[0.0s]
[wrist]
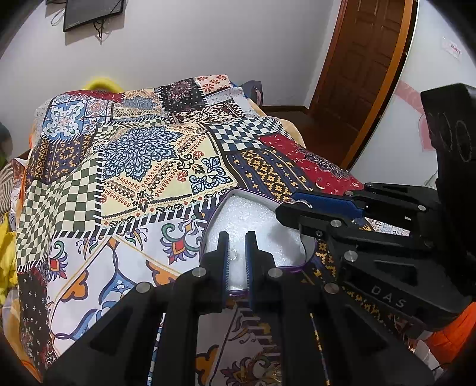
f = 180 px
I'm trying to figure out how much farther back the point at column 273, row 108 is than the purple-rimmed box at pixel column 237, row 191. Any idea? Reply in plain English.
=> Looks like 162.2 cm.
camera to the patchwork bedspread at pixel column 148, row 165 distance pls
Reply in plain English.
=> 21.2 cm or so.
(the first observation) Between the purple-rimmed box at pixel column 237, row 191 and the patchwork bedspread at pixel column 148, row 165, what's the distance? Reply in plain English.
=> Roughly 12.2 cm.
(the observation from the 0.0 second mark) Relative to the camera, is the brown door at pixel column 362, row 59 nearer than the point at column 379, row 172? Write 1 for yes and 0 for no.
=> 0
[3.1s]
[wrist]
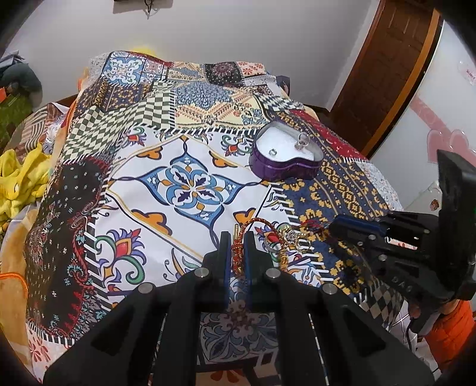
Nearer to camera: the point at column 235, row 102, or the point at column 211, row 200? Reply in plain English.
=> The point at column 211, row 200 is nearer.
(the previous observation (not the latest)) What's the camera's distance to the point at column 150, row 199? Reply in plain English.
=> The depth is 18.8 cm.
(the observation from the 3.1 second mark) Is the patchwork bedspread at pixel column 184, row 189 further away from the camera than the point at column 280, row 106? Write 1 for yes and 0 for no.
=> 0
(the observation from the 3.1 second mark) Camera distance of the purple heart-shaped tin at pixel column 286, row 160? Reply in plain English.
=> 21.1 cm.
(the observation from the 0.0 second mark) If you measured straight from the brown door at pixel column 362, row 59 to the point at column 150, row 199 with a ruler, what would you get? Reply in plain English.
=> ~196.8 cm
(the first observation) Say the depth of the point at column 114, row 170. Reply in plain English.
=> Roughly 20.2 cm.
